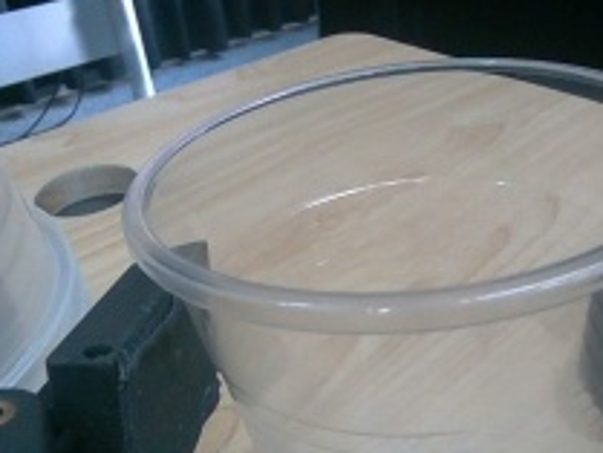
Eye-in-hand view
less depth (pixel (x=448, y=73) vs pixel (x=82, y=238)): pixel (x=448, y=73)
estimated depth of pixel (x=209, y=18) (centimeters): 225.3
pixel (x=601, y=24) vs pixel (x=592, y=220) nearer camera: pixel (x=592, y=220)
pixel (x=491, y=212)/pixel (x=310, y=370) closer to camera: pixel (x=310, y=370)
range pixel (x=310, y=370) to pixel (x=601, y=24) (centimeters): 124.6
3D distance between pixel (x=209, y=18) and pixel (x=491, y=212) (centimeters): 228.1
